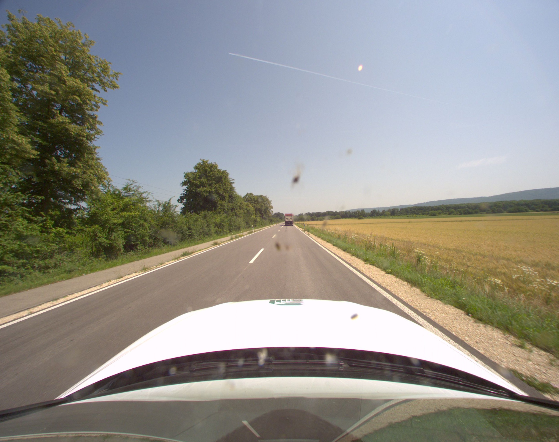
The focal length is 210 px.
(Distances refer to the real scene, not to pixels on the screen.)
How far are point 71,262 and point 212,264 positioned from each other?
734 cm

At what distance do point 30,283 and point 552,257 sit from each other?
58.4 feet

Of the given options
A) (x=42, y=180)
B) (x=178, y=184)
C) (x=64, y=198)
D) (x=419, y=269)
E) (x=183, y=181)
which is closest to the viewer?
(x=419, y=269)

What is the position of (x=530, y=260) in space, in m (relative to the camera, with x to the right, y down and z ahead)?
(8.02, 1.31, 6.79)

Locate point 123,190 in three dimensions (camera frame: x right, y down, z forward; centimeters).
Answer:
(-1205, -218, 1573)

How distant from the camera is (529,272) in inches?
219

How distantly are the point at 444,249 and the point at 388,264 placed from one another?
14.2 feet

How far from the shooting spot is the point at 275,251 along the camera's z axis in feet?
34.1

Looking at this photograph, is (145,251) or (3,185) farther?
(145,251)

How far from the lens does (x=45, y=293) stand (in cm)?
607

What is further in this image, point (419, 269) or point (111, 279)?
point (111, 279)

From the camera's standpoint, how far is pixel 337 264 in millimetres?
7330

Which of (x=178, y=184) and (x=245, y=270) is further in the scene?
(x=178, y=184)

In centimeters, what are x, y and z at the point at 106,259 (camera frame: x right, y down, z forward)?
(-929, 203, 1097)

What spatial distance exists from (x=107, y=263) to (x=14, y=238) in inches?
119

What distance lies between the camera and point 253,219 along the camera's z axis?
61.1 m

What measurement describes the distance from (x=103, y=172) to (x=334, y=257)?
16.2 m

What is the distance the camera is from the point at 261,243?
47.6 ft

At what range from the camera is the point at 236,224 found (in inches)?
1389

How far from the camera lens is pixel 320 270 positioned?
635 cm

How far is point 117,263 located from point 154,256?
258 cm

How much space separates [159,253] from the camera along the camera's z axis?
13511mm

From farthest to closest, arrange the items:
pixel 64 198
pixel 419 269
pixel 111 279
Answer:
pixel 64 198, pixel 111 279, pixel 419 269
